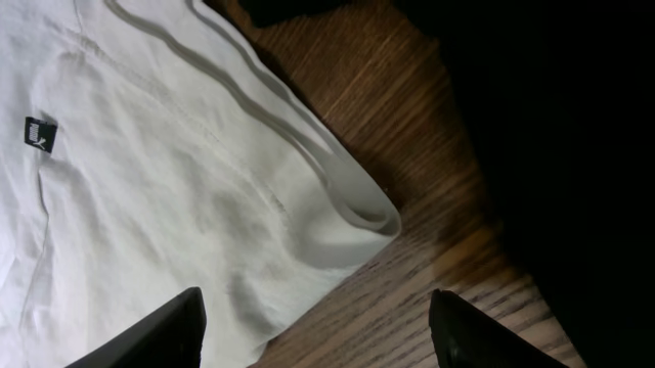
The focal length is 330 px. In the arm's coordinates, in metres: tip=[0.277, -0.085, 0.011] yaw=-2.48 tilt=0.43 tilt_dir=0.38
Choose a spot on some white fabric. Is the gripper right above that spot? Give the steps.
White fabric: pixel (197, 189)
Spot straight below the gripper: (348, 268)
Offset right in the picture ≈ -0.067 m
Offset up in the picture ≈ 0.018 m
Picture right, in the arm's axes = (cos(yaw), sin(yaw)) = (cos(-2.48), sin(-2.48)) = (-0.789, -0.614)
Picture up, in the arm's axes = (-sin(yaw), cos(yaw)) = (0.614, -0.789)
Move = offset right * picture right + offset up * picture up = -0.067 * (-0.789, -0.614) + 0.018 * (0.614, -0.789) = (0.064, 0.027) m
Goal = tip + move = (0.277, -0.085) + (0.064, 0.027) = (0.341, -0.058) m
Length of the move = sqrt(0.064^2 + 0.027^2) = 0.069 m
Lined up (within 0.02 m)? 0.069 >= 0.02, so no
